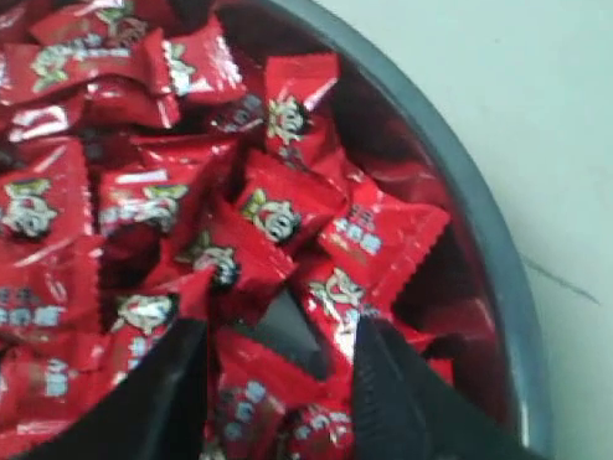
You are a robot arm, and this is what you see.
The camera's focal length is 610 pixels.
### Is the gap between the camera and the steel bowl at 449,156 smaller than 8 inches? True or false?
True

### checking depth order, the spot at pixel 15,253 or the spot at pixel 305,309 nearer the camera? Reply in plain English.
From the camera's viewpoint, the closer of the spot at pixel 15,253 and the spot at pixel 305,309 is the spot at pixel 15,253.

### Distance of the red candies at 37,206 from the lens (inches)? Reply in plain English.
The distance between the lens and the red candies at 37,206 is 5.6 inches.

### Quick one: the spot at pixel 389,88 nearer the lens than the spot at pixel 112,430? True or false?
False

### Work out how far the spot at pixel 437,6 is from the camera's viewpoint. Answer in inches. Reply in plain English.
The distance between the lens and the spot at pixel 437,6 is 8.0 inches.

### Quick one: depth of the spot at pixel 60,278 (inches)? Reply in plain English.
Looking through the camera, the spot at pixel 60,278 is about 5.3 inches away.

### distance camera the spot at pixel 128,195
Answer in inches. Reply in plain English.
By my estimate, the spot at pixel 128,195 is 5.7 inches from the camera.

